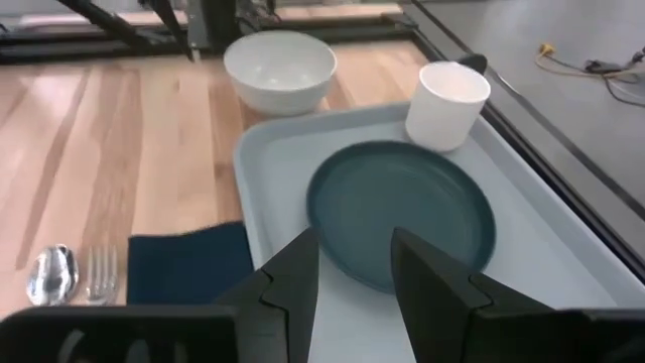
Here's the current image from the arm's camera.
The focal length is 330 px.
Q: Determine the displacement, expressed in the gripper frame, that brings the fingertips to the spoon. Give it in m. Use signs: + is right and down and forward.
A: [-0.251, 0.127, 0.142]
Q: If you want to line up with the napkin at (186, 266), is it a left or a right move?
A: left
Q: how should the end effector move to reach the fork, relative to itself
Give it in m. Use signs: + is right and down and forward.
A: [-0.224, 0.127, 0.172]
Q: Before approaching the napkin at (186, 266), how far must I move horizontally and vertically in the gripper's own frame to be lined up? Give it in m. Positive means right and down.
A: [-0.141, 0.126]
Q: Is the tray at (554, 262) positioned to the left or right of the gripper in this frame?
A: right
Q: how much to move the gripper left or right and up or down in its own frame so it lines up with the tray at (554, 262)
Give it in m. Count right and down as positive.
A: [0.237, 0.148]
